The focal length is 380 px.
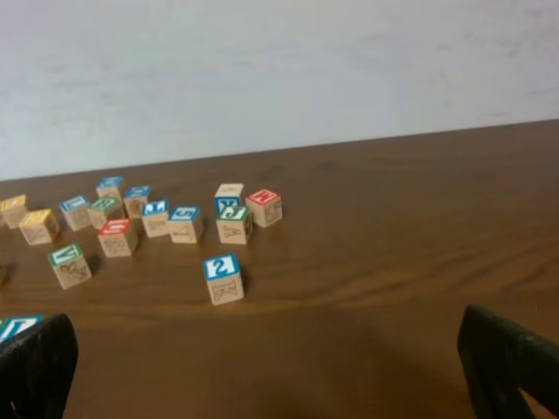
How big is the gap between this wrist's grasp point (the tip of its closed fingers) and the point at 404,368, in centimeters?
21.3

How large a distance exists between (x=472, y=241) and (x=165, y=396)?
313 millimetres

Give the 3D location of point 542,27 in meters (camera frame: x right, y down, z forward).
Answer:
(0.384, -0.267, 0.569)

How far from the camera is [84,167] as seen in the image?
614mm

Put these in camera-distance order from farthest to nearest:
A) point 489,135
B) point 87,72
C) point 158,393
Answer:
1. point 489,135
2. point 87,72
3. point 158,393

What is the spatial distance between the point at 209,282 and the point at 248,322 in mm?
48

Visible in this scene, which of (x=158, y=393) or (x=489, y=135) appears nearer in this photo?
(x=158, y=393)

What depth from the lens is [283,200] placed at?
482 millimetres

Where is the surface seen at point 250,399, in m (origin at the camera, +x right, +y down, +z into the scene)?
(-0.020, 0.130, 0.258)

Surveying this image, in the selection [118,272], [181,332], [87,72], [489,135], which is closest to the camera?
[181,332]

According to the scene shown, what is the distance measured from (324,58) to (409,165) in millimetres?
201

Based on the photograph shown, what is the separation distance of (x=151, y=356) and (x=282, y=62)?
441 millimetres

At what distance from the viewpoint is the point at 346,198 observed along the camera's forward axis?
0.472m

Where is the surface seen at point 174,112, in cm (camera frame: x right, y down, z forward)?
(-16.5, -15.2, 58.0)

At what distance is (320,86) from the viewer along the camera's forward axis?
582mm

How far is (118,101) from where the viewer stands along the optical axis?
565 mm

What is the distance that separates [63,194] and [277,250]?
1.189 feet

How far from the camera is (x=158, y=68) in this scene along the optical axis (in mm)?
546

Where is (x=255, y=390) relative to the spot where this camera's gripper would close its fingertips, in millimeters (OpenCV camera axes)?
(-12, 92, 168)

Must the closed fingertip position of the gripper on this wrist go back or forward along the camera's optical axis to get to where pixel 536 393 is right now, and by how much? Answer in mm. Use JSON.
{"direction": "back", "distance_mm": 23}

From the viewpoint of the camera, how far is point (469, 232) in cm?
39.6

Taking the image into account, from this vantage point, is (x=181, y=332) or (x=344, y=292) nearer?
(x=181, y=332)

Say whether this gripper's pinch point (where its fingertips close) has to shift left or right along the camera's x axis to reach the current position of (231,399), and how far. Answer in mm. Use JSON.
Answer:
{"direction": "left", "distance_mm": 28}

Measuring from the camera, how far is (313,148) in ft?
2.009

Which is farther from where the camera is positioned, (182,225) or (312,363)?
(182,225)

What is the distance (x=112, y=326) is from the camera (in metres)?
0.322

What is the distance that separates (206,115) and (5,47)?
30.0cm
